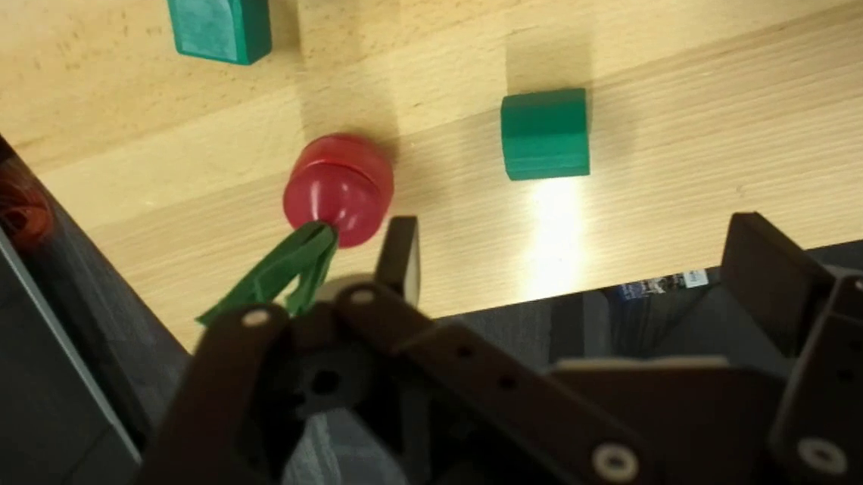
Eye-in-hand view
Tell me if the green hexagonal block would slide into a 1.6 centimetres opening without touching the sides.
no
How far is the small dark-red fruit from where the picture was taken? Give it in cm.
about 25.1 centimetres
